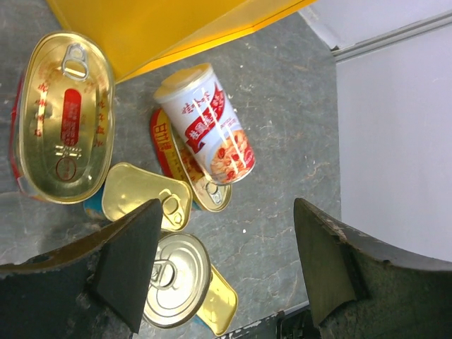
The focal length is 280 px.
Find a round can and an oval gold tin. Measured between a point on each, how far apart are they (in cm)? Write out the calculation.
Round can: at (192, 97), depth ≈ 25.6 cm
Oval gold tin: at (66, 123), depth ≈ 23.0 cm
Gap in the image plane ≈ 10.7 cm
Depth gap = 25.6 − 23.0 = 2.6 cm
Distance = √(gap in the image plane² + depth gap²) = √(10.7² + 2.6²) = 11.0 cm
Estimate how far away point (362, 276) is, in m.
0.072
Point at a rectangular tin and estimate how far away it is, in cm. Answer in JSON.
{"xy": [178, 162], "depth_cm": 31.9}
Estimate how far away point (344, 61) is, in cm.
92.0
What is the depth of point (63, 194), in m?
0.222
